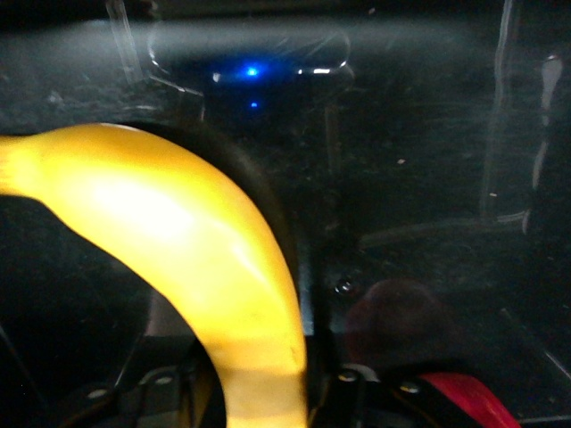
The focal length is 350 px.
Q: What depth would a depth sensor at the camera report for the spot at pixel 511,125? Report lengths in centimetres.
A: Approx. 11.9 cm
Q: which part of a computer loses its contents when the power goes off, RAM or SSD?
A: RAM
Q: Which one is more in the foreground, the blurred banana at 178,242 or the spot at 428,178?
A: The blurred banana
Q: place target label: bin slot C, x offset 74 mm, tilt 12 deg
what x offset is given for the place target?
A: The x offset for the place target is 74 mm.
Q: Camera-to-spot at pixel 198,359 range? Report lengths in centimetres.
A: Approx. 13.2 cm
Q: How much farther into the scene does the spot at pixel 420,374 lie than the spot at pixel 191,391? Report lengths in centimetres.
A: Approx. 5.6 cm
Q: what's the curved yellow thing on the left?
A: a banana
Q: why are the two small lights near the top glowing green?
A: They're not green, the small lights near the top are blue.
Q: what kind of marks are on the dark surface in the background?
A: It has pale scuffs, streaks and small specks on it.
